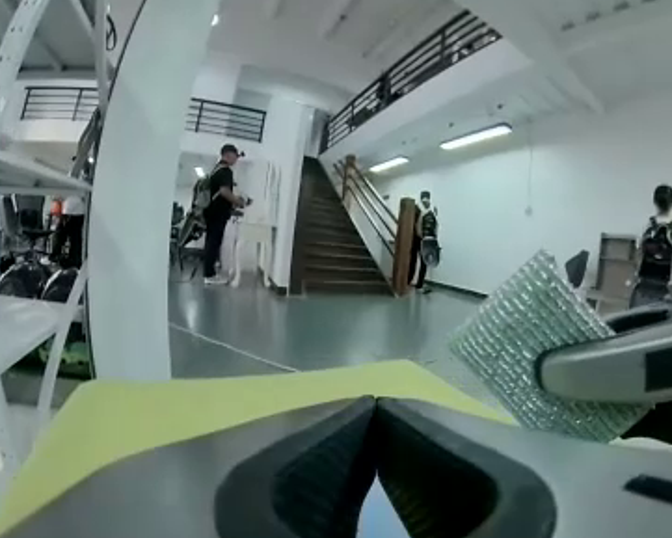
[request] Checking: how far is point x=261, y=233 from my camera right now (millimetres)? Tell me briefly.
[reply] From the lens, point x=261, y=233 is about 3388 millimetres away.
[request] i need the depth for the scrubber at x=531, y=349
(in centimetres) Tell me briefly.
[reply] The distance from the camera to the scrubber at x=531, y=349 is 13.1 centimetres.
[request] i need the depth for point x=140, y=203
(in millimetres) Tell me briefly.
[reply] The estimated depth of point x=140, y=203 from the camera is 806 millimetres.
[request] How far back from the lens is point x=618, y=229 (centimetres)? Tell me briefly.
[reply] From the lens, point x=618, y=229 is about 212.9 centimetres away.
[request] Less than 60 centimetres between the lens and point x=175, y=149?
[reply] No.
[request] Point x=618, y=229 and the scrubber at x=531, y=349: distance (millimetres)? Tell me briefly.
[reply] A straight line from point x=618, y=229 to the scrubber at x=531, y=349 would be 3551 millimetres long.
